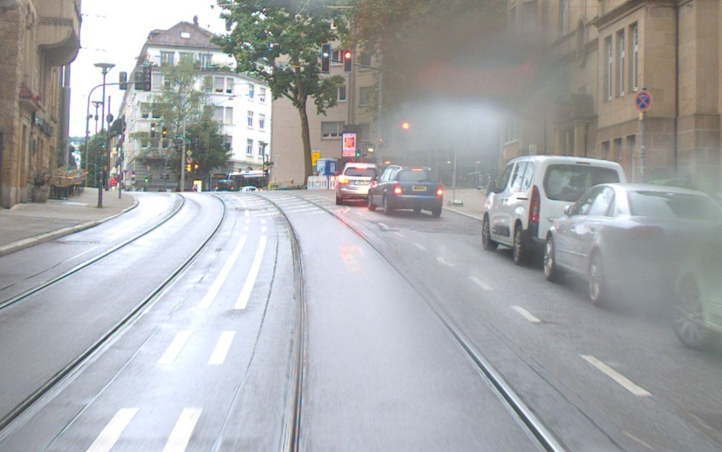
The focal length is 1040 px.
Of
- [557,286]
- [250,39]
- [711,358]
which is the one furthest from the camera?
[250,39]

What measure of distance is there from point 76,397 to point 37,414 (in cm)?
41

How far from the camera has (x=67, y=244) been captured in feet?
59.0

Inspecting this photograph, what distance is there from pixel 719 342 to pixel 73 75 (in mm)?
39279

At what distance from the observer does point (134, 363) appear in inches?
315

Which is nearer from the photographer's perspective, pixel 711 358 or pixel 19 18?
pixel 711 358

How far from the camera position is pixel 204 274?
1400 cm

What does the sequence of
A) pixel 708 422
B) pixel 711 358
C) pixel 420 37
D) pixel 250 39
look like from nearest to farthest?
pixel 708 422, pixel 711 358, pixel 420 37, pixel 250 39

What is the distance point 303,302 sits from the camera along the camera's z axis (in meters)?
11.1

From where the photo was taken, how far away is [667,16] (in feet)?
97.2

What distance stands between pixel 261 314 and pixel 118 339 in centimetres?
173

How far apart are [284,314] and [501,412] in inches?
163

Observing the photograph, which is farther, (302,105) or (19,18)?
(302,105)

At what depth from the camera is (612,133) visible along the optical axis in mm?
32149

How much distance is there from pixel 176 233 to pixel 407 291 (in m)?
10.0

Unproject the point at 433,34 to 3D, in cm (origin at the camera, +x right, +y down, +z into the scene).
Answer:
(471, -1193, 6788)

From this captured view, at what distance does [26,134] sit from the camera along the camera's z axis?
105ft

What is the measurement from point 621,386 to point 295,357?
8.08 feet

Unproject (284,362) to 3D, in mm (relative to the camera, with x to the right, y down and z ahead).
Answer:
(-590, 992, 8107)

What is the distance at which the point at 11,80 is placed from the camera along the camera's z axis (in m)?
29.2

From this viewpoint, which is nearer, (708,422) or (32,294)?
(708,422)

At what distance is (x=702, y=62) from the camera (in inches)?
1120

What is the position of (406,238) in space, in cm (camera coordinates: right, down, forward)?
(91, 24, 2095)
